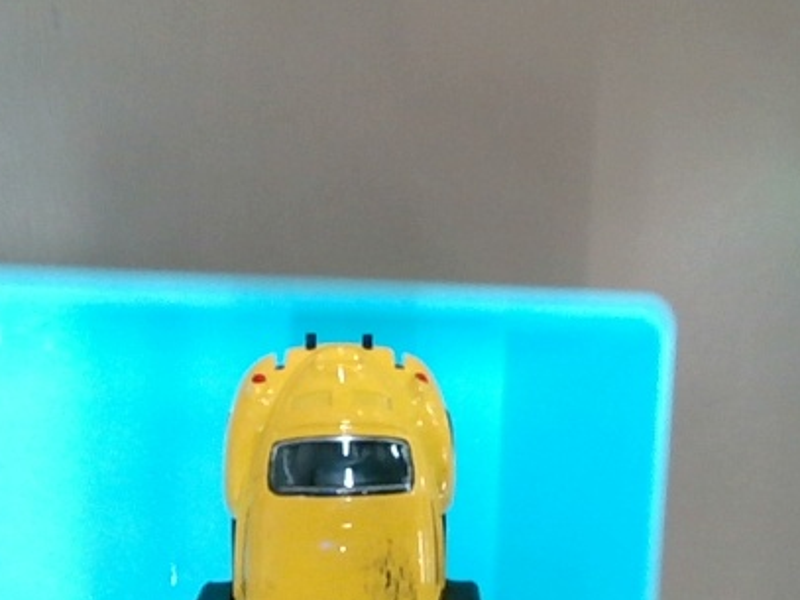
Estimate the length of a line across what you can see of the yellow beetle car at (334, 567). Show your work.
Real span ~ 3.9 cm
Edges: (234, 567), (445, 567)
Span in the image = 445 - 234 = 211 px
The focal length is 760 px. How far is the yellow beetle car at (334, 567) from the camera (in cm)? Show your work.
Distance from the camera = focal length * real span / span in the image = 760 * 3.9 / 211 = 14.0 cm
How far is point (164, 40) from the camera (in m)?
0.295
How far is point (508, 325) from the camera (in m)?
0.352
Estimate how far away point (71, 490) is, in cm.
29.3
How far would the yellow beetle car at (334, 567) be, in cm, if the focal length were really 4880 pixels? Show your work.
Distance from the camera = focal length * real span / span in the image = 4880 * 3.9 / 211 = 90.2 cm
